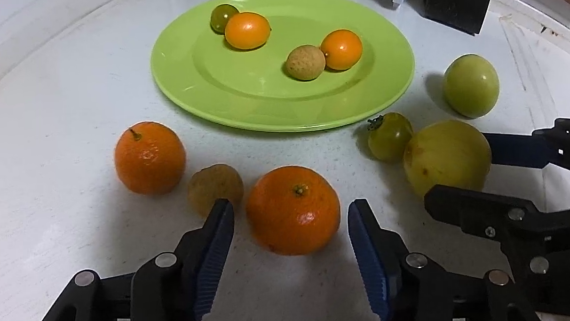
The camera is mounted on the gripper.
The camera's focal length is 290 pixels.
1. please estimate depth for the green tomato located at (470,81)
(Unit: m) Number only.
0.181
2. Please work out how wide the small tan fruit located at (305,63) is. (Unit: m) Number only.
0.028
